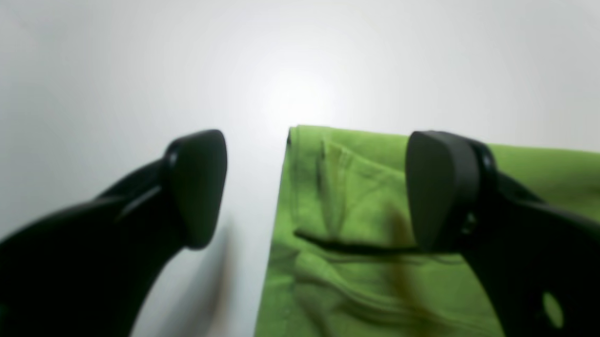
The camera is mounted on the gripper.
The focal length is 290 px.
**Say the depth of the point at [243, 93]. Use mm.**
roughly 191 millimetres

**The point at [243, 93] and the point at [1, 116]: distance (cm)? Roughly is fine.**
roughly 16 centimetres

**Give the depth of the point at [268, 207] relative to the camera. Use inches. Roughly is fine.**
roughly 6 inches

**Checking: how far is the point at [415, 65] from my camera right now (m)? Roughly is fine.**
roughly 0.19 metres

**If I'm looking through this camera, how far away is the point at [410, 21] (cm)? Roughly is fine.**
roughly 20 centimetres

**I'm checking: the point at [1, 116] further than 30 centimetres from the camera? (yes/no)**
no

